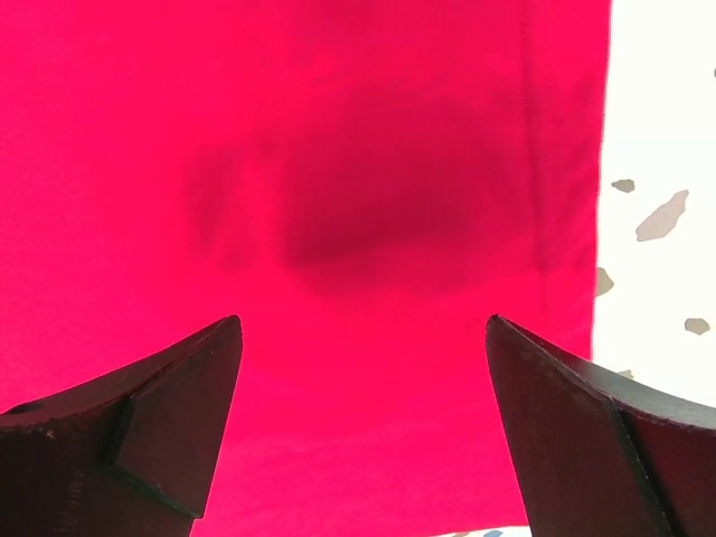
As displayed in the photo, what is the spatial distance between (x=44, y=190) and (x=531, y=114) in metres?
0.166

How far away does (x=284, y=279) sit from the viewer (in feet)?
0.567

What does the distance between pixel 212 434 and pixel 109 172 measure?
9.4 centimetres

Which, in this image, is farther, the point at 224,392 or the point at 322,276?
the point at 322,276

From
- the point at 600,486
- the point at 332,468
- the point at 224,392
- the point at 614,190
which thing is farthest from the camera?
the point at 332,468

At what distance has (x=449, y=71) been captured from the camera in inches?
5.14

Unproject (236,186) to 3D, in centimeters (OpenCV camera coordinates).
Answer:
(-4.5, -3.1, 15.1)

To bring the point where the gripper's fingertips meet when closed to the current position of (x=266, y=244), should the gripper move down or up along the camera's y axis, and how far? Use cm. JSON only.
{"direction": "up", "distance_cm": 2.9}

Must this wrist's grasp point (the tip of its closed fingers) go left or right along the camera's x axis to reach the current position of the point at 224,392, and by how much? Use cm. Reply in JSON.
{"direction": "left", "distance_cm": 4.2}

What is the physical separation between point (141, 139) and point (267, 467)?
7.31 inches

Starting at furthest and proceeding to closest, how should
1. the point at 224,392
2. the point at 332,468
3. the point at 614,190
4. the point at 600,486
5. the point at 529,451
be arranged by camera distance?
the point at 332,468, the point at 614,190, the point at 224,392, the point at 529,451, the point at 600,486

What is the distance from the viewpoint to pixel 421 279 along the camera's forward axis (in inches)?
6.81

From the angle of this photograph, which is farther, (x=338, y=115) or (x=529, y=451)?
(x=338, y=115)

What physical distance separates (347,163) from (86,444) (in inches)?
4.26

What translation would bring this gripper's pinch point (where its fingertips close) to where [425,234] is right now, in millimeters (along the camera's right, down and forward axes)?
(23, -33, 13)

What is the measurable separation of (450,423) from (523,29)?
0.175 m

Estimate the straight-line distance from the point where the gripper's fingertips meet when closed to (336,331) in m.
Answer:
0.041

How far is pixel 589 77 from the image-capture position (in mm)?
132

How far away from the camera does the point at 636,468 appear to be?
67 millimetres

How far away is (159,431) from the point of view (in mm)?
91

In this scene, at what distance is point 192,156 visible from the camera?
0.476ft

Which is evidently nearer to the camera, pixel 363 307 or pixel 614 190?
pixel 614 190

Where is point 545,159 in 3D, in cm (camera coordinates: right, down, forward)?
(6.0, -3.9, 14.6)

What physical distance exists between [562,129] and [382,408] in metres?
0.146

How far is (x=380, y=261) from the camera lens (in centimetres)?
16.8

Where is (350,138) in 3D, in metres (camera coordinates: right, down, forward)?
(-0.005, -0.044, 0.142)

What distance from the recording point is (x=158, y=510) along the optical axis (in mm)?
90
